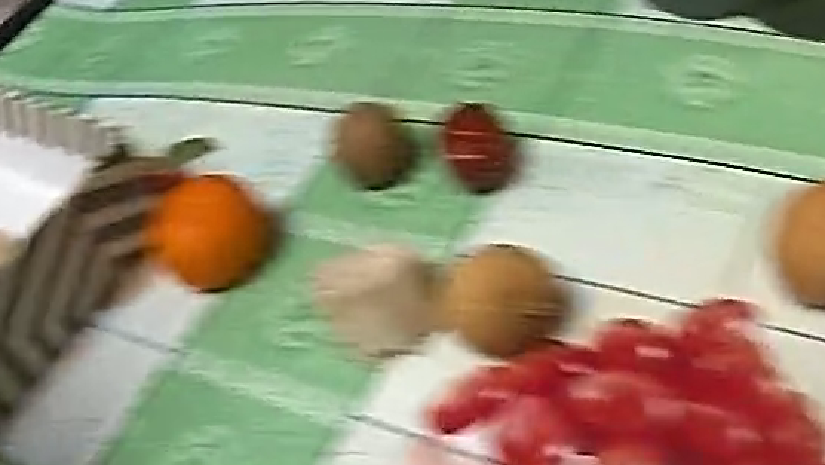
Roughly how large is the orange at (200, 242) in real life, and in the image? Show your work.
True span ≈ 3.0 cm
Endpoints: (173, 276), (247, 188)
Span in pixels = sqrt((247 - 173)^2 + (276 - 188)^2) = 115 px
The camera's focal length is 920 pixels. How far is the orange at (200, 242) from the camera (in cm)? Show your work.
Distance from the camera = focal length * true span / span in pixels = 920 * 3.0 / 115 = 24.0 cm
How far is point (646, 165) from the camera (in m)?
0.225
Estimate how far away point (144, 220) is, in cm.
25.8
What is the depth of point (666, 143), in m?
0.229
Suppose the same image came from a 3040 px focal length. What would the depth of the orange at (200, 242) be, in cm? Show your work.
Distance from the camera = focal length * true span / span in pixels = 3040 * 3.0 / 115 = 79.3 cm
